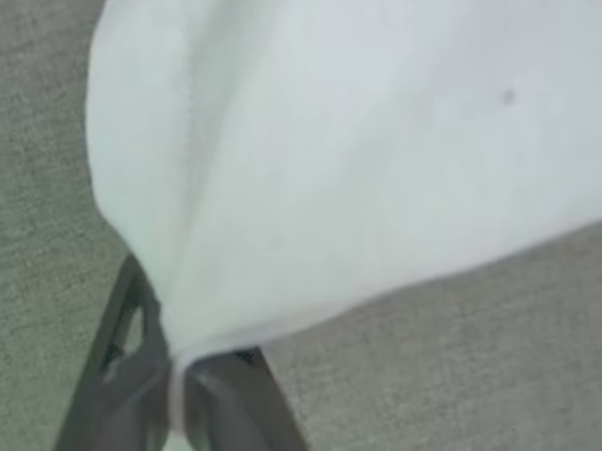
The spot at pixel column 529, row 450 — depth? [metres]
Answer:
0.157 m
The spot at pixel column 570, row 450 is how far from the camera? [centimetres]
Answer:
15.9 cm
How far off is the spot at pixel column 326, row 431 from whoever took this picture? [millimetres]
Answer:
143 mm
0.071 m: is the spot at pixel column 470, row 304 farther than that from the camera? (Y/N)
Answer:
Y
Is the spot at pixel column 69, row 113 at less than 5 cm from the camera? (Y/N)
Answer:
N
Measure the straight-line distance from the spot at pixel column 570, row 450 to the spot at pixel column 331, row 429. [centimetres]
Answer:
5.5 cm
